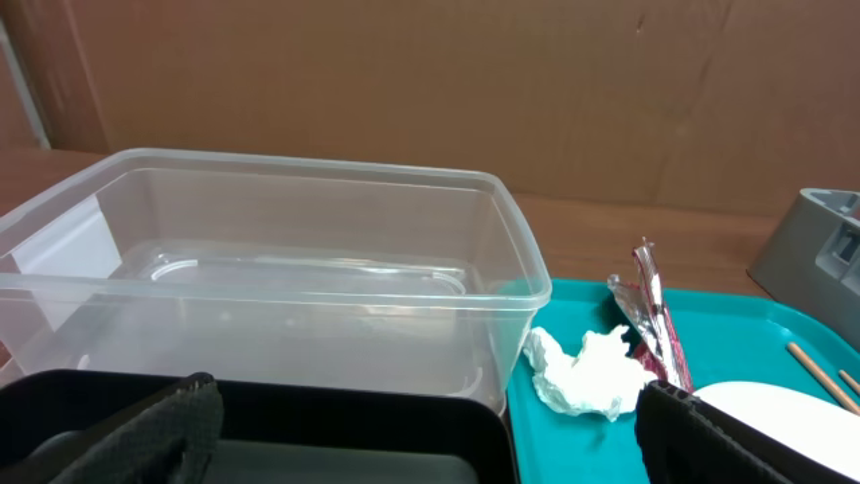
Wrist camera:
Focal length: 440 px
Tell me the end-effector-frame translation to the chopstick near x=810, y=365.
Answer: right: 31.1 centimeters, down: 17.3 centimeters, forward: 20.4 centimeters
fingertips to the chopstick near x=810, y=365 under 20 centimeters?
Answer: no
